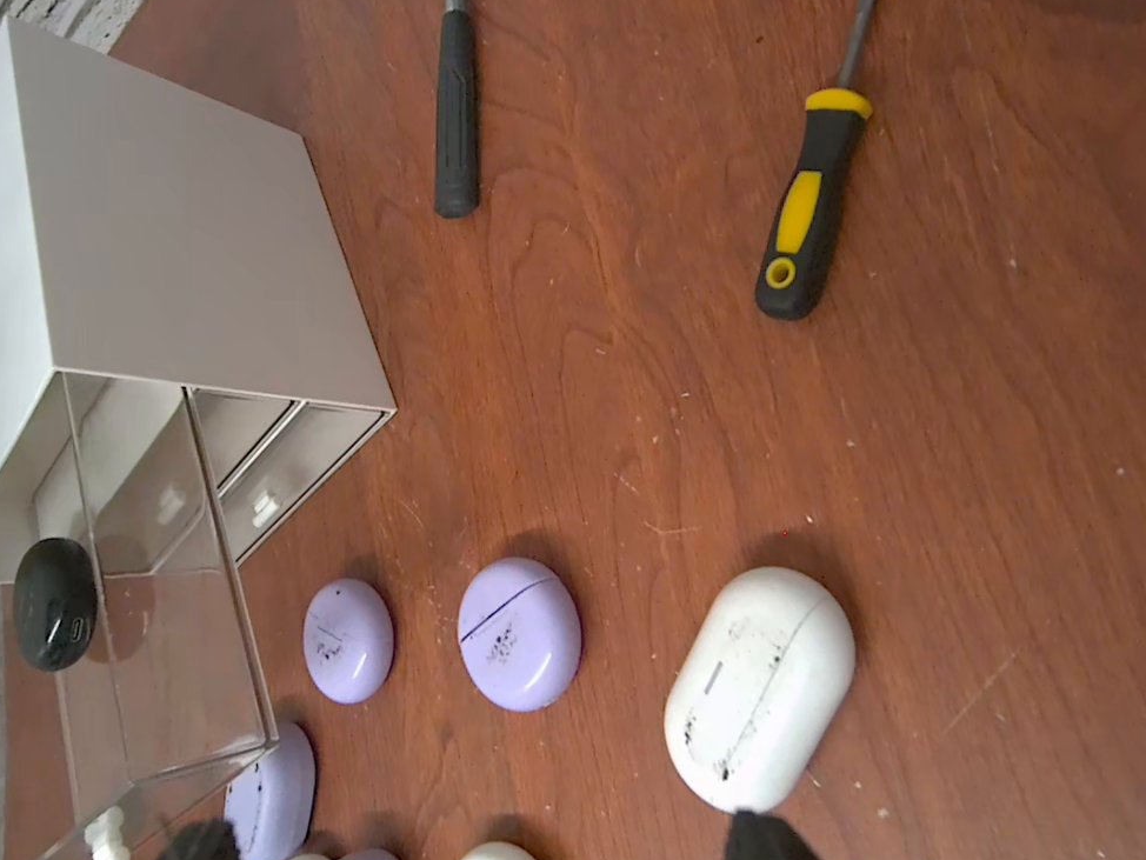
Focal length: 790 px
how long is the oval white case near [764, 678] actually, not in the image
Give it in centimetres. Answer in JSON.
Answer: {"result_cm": 6.5}
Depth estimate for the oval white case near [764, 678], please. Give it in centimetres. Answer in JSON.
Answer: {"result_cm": 21.0}
